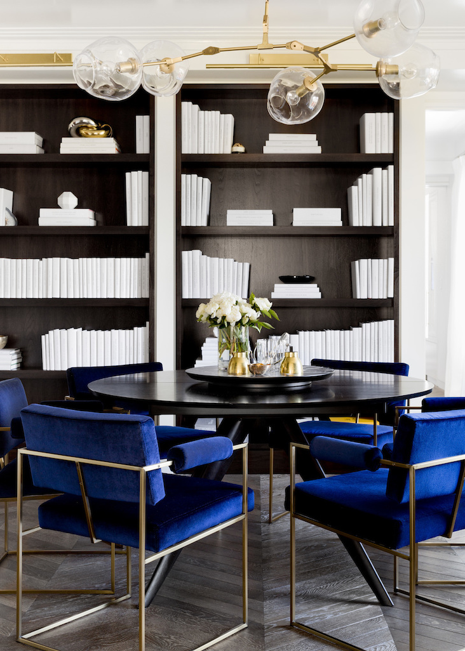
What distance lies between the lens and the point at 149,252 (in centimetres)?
433

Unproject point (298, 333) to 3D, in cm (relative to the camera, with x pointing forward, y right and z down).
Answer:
(443, 45, 5)

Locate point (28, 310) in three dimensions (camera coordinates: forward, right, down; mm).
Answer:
(4720, -1479, -108)

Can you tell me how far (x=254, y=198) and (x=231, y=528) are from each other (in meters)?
2.41

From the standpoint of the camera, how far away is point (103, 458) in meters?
1.87

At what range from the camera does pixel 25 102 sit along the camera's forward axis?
15.4ft

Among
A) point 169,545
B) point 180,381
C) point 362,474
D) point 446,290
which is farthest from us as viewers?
point 446,290

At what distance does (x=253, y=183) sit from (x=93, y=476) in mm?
3163

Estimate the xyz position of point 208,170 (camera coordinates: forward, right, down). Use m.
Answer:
(4.67, -0.17, -1.12)

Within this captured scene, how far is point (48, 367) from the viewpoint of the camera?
14.6ft

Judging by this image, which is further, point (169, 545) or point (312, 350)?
point (312, 350)

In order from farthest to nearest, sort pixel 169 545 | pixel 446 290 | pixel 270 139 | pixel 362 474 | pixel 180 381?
pixel 446 290, pixel 270 139, pixel 180 381, pixel 362 474, pixel 169 545

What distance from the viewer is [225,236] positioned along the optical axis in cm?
466

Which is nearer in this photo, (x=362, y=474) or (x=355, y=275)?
(x=362, y=474)

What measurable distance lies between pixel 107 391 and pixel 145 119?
2454 millimetres

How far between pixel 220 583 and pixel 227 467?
56 cm

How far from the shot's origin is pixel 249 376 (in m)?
2.79

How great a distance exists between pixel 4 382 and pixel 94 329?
74.2 inches

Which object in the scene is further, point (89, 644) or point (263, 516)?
point (263, 516)

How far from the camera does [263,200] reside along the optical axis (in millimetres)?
4672

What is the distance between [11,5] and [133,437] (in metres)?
3.45

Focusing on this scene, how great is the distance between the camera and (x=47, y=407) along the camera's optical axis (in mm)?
2011

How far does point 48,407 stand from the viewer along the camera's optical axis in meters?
2.01
